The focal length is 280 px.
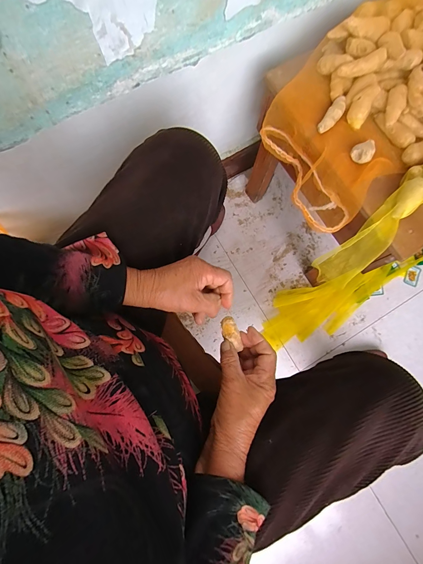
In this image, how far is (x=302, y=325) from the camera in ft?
2.632

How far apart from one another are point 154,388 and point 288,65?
1.886 feet

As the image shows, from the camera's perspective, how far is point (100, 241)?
333mm

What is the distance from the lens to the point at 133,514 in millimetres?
171

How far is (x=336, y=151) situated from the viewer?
0.470 meters

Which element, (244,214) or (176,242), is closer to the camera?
(176,242)

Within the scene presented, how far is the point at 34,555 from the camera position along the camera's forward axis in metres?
0.131

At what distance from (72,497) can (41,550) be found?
0.022m

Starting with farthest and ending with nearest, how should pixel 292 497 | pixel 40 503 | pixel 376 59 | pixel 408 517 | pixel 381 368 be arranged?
pixel 408 517, pixel 376 59, pixel 381 368, pixel 292 497, pixel 40 503

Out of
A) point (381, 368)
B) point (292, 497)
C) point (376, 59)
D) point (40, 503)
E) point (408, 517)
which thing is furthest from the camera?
point (408, 517)

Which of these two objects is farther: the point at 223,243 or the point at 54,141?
the point at 223,243

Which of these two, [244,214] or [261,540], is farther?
[244,214]

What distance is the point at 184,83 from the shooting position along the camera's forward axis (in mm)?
509

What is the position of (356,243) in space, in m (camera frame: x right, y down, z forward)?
(0.242, -0.064, 0.468)

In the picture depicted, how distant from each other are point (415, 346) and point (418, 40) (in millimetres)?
726

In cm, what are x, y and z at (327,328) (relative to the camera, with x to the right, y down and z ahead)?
(33.2, 13.2, 80.9)

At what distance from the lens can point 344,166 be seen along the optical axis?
1.531 feet

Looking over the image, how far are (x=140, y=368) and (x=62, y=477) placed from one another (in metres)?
0.130

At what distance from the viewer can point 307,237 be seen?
2.868 ft

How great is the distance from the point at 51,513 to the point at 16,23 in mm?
473

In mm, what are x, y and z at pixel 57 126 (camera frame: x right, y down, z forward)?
(-248, -251, 454)

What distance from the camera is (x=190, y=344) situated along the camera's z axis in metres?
0.493

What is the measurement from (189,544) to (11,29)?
0.566 metres
